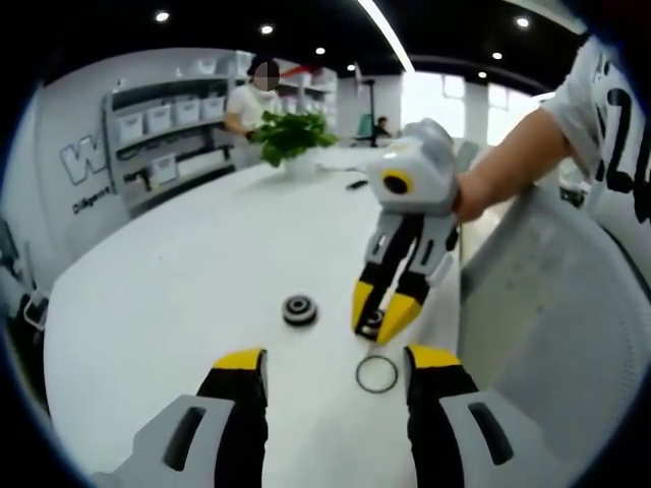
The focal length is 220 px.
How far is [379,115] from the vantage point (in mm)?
4456

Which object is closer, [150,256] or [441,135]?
[441,135]

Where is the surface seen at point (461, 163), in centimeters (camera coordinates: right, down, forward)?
(58.0, -39.1, 79.4)

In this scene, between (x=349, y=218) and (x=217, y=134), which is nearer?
(x=349, y=218)

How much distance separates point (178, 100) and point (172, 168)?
36.65 inches

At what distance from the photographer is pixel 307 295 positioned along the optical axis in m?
0.30

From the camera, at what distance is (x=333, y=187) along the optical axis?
0.73 m

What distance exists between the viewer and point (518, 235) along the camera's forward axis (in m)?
0.23

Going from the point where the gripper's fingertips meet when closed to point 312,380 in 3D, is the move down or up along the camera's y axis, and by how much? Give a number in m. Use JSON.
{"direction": "down", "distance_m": 0.074}

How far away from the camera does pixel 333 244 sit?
0.41 m

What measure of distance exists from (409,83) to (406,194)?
18.525ft

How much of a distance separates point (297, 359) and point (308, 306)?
68 millimetres

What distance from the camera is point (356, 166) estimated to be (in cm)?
104.6

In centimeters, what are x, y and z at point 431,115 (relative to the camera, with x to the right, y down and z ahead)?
(232.5, -315.9, 397.1)

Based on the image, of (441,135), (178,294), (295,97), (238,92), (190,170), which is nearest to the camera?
(441,135)

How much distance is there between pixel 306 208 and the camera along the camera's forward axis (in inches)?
22.58

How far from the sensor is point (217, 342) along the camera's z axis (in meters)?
0.23

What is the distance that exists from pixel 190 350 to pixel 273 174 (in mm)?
967

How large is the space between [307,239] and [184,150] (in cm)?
271.8

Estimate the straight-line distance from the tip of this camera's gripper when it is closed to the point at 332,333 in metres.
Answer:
0.13

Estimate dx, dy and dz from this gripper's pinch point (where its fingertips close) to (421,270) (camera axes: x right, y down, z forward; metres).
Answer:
(0.071, -0.041, 0.055)

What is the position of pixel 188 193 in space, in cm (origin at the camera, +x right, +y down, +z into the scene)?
(-73.6, -28.8, 90.3)

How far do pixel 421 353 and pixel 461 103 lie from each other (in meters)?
5.70

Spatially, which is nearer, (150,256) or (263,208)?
(150,256)

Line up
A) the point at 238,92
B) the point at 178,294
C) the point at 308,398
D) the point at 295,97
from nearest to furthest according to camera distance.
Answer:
the point at 308,398
the point at 178,294
the point at 238,92
the point at 295,97

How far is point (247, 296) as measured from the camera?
298 mm

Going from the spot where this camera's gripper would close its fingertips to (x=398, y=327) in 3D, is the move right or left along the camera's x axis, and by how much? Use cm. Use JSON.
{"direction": "right", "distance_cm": 5.1}
